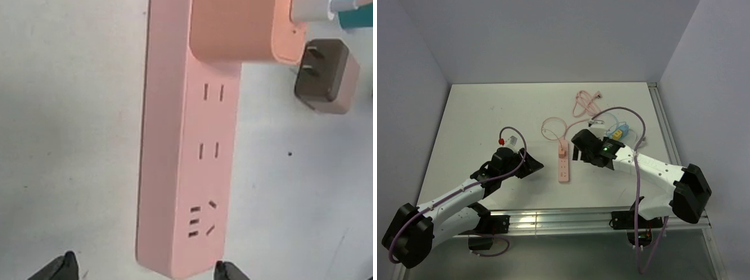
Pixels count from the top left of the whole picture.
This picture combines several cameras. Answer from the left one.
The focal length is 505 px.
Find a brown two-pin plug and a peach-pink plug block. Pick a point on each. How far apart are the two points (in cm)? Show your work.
Brown two-pin plug: pixel (328, 75), depth ≈ 33.9 cm
Peach-pink plug block: pixel (248, 5), depth ≈ 19.9 cm
Difference in the image plane ≈ 7.8 cm
Depth difference = 33.9 − 19.9 = 14.0 cm
Total distance = √(difference in the image plane² + depth difference²) = √(7.8² + 14.0²) = 16.0 cm
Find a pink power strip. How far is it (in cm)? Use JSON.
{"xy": [193, 93], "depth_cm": 22.9}
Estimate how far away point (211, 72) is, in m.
0.24
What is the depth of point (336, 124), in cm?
41.3
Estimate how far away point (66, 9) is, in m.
0.20
